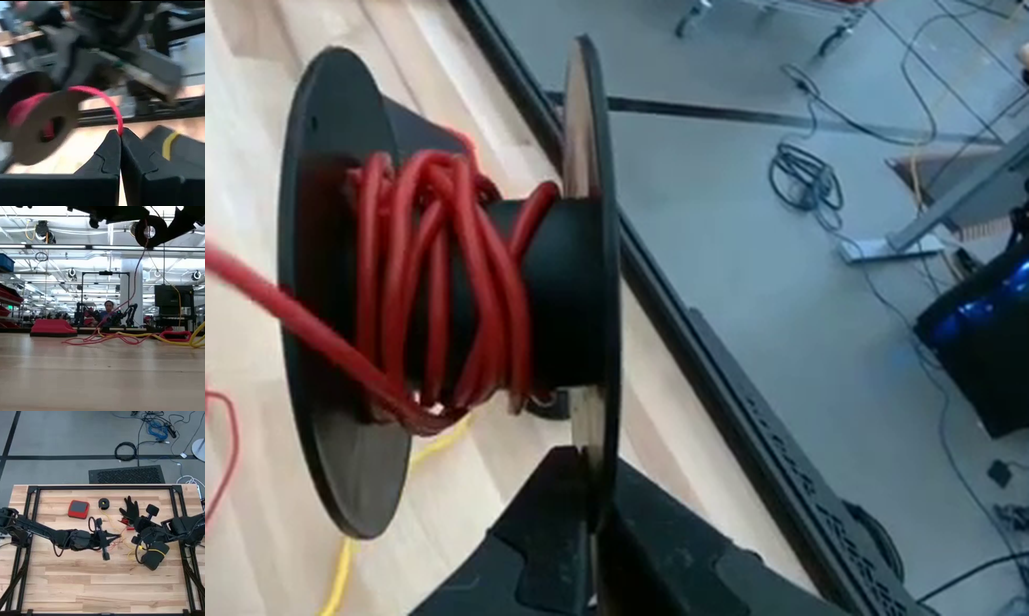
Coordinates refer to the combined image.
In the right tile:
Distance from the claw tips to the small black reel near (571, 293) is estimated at 1.2 in.
